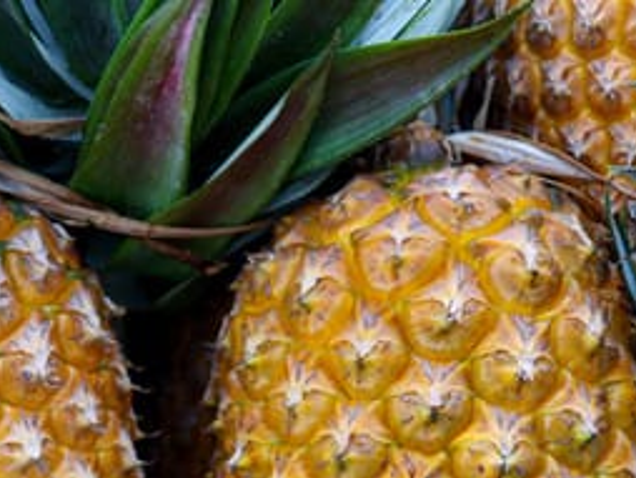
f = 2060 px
is the dark green leaf at (391, 88) over 3.7 cm wide
no
